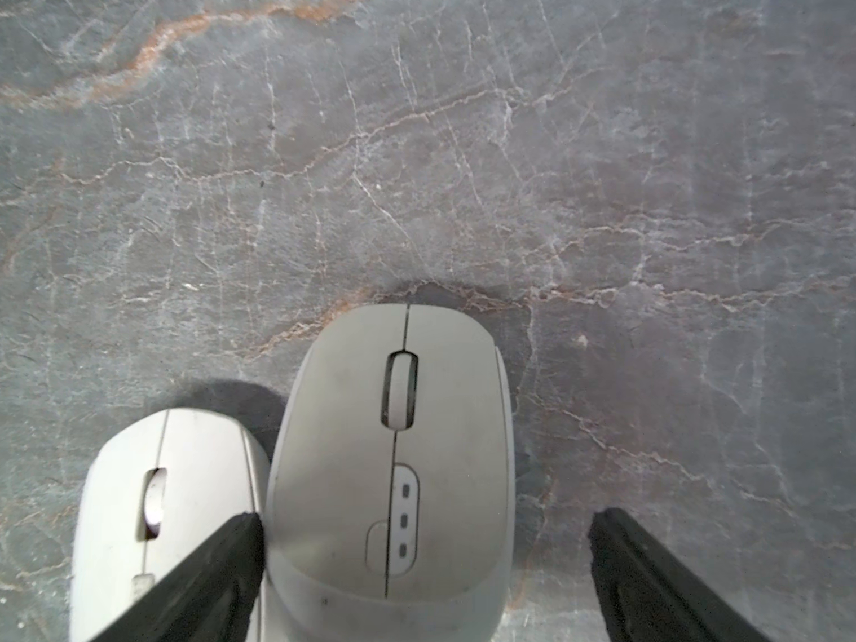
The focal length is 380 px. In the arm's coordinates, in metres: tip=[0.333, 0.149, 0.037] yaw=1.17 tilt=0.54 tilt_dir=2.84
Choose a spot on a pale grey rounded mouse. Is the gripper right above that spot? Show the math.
Pale grey rounded mouse: pixel (393, 468)
Spot straight below the gripper: (430, 543)
Error right in the picture: about -0.009 m
Error up in the picture: about 0.018 m
Picture right, in the arm's axes = (cos(yaw), sin(yaw)) = (cos(1.17), sin(1.17)) = (0.390, 0.921)
Picture up, in the arm's axes = (-sin(yaw), cos(yaw)) = (-0.921, 0.390)
Move = error right * picture right + error up * picture up = -0.009 * (0.390, 0.921) + 0.018 * (-0.921, 0.390) = (-0.020, -0.001) m
New position = tip + move = (0.333, 0.149) + (-0.020, -0.001) = (0.313, 0.148) m
Length of the move = sqrt((-0.020)^2 + (-0.001)^2) = 0.02002 m
Lined up (within 0.02 m)? 0.02002 >= 0.02, so no
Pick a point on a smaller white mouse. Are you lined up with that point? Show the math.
Smaller white mouse: pixel (158, 526)
Spot straight below the gripper: (430, 543)
Error right in the picture: about -0.075 m
Error up in the picture: about 0.000 m
Picture right, in the arm's axes = (cos(yaw), sin(yaw)) = (cos(1.17), sin(1.17)) = (0.390, 0.921)
Picture up, in the arm's axes = (-sin(yaw), cos(yaw)) = (-0.921, 0.390)
Move = error right * picture right + error up * picture up = -0.075 * (0.390, 0.921) + 0.000 * (-0.921, 0.390) = (-0.029, -0.069) m
New position = tip + move = (0.333, 0.149) + (-0.029, -0.069) = (0.304, 0.080) m
Length of the move = sqrt((-0.029)^2 + (-0.069)^2) = 0.075 m
Lined up (within 0.02 m)? 0.075 >= 0.02, so no
